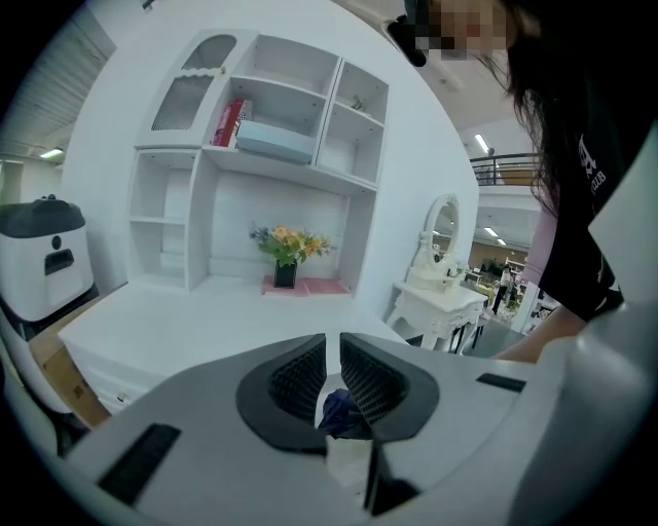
How long would a straight line from pixel [414, 261] to pixel [254, 204] be, in m? Format: JSON
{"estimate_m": 1.202}
How far is pixel [208, 297] from where the picture was taken, in m? Format: JSON
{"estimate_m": 0.458}
Pixel [186, 247] is how far from the camera, in m? Format: JSON
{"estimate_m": 0.409}
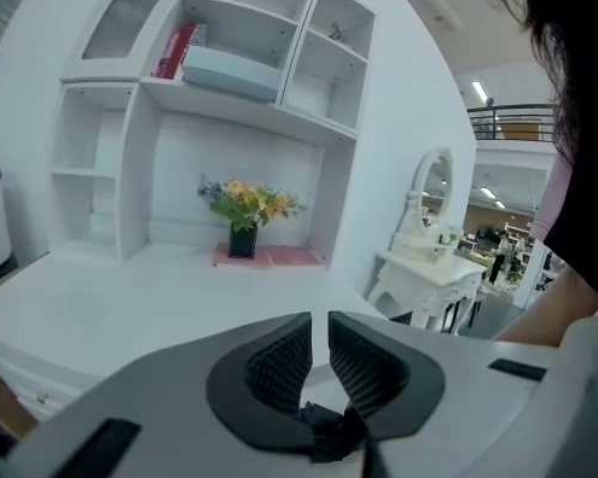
How long would a straight line from pixel [205, 168] to pixel [356, 295] be, in m? Format: JSON
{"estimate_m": 0.705}
How far is pixel [215, 351] from where the picture was taken, in m? Format: JSON
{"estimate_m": 0.069}
Pixel [324, 159] is how far from the camera, in m? Format: JSON
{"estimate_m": 0.774}
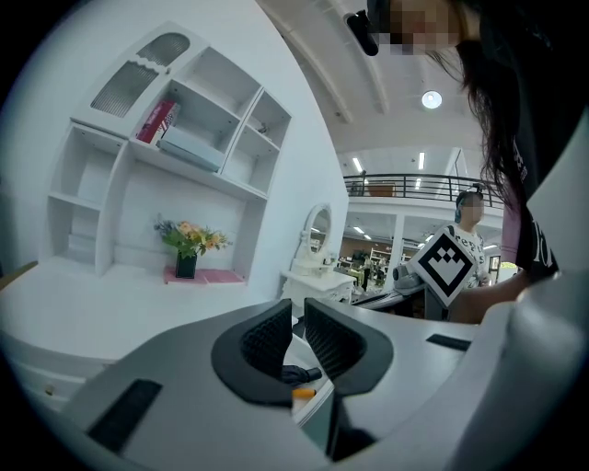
How long would a straight line from pixel [279, 217] to pixel [358, 201] be, in m? Format: JSON
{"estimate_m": 3.895}
How far is pixel [227, 121] from where the picture was taken, in m? Format: JSON
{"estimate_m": 0.561}
Pixel [333, 280] is how far from the camera, in m? Format: JSON
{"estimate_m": 1.395}
